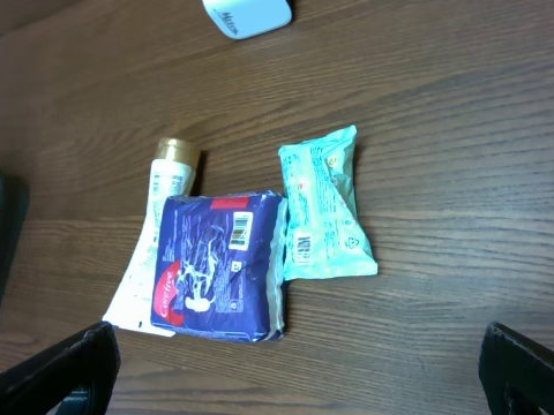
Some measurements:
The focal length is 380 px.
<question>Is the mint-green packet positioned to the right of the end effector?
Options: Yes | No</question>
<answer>Yes</answer>
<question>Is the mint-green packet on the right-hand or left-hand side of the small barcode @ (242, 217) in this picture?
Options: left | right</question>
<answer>right</answer>
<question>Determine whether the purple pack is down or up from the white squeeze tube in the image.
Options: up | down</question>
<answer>down</answer>
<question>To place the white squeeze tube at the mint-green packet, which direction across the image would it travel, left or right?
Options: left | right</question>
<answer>right</answer>
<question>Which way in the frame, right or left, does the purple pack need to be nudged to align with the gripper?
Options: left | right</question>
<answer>right</answer>
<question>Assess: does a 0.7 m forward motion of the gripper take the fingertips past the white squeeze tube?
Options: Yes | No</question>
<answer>Yes</answer>
